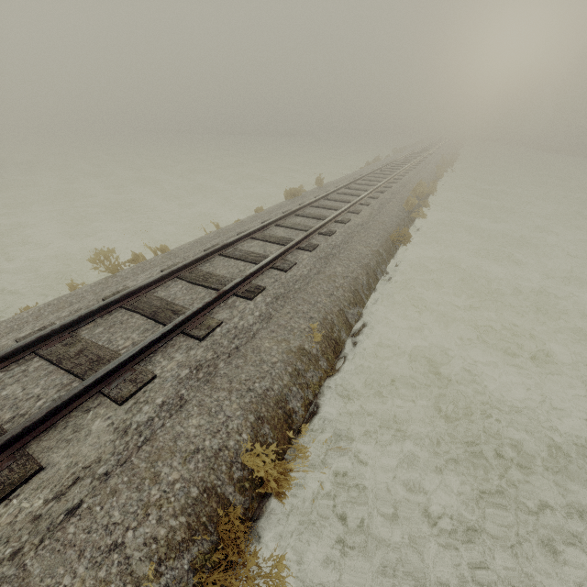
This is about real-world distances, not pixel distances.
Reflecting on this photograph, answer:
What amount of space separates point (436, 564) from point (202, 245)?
815 centimetres

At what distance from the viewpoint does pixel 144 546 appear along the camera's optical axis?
262 centimetres

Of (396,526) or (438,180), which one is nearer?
(396,526)

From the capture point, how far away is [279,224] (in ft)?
32.0

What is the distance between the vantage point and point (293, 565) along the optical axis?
322 centimetres

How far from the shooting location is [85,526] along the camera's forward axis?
2713mm

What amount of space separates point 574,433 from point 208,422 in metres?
5.80

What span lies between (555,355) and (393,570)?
5954 millimetres

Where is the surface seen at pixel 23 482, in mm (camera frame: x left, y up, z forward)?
(2624, -1840, 2852)

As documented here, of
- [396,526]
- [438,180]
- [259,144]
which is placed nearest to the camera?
[396,526]

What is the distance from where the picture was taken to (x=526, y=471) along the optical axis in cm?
421

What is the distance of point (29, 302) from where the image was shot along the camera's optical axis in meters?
7.59

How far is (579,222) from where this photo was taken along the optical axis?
15.3 meters

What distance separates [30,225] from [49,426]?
13.5m

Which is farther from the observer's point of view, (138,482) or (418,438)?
(418,438)

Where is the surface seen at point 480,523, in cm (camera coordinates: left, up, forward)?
(-232, -285, 364)

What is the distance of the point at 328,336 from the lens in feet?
18.1

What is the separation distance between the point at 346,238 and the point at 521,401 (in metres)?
5.82

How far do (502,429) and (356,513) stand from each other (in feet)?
9.55

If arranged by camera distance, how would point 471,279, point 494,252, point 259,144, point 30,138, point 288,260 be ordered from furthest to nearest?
1. point 30,138
2. point 259,144
3. point 494,252
4. point 471,279
5. point 288,260

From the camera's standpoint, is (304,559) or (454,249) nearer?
(304,559)

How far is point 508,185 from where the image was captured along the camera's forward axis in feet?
77.3

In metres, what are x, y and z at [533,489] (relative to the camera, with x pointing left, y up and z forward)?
(-3.28, -2.67, 4.01)
